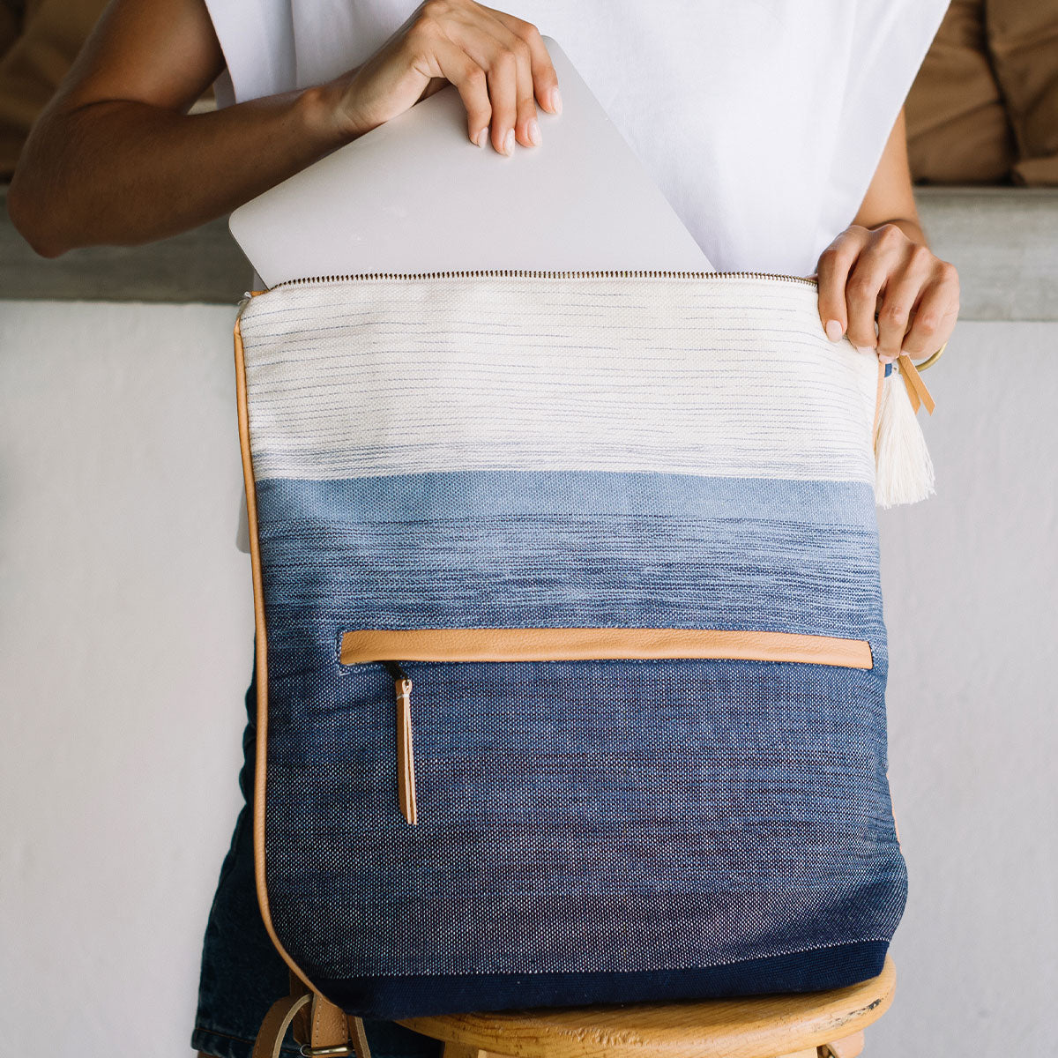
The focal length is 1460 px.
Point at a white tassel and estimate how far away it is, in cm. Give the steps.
Location: (900, 449)
Edges: (893, 364), (905, 502)
Size in the image = √((905 − 893)² + (502 − 364)²) = 139 px
Actual size ≈ 8.6 cm
Distance from the camera = focal length × actual size / size in the image = 1460 × 8.6 / 139 = 90.3 cm
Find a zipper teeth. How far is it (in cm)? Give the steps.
Location: (548, 273)
Edges: (277, 286), (815, 281)
Size in the image = √((815 − 277)² + (286 − 281)²) = 538 px
Actual size ≈ 28.9 cm
Distance from the camera = focal length × actual size / size in the image = 1460 × 28.9 / 538 = 78.4 cm
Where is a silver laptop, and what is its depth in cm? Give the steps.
Location: (471, 197)
Edges: (229, 219), (657, 189)
Size in the image = √((657 − 229)² + (219 − 189)²) = 429 px
Actual size ≈ 23.7 cm
Distance from the camera = focal length × actual size / size in the image = 1460 × 23.7 / 429 = 80.7 cm
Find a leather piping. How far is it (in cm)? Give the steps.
Location: (261, 646)
Edges: (240, 313), (314, 990)
Size in the image = √((314 − 240)² + (990 − 313)²) = 681 px
Actual size ≈ 36.7 cm
Distance from the camera = focal length × actual size / size in the image = 1460 × 36.7 / 681 = 78.7 cm
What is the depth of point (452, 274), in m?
0.783
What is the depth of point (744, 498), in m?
0.792
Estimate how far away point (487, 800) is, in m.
0.750
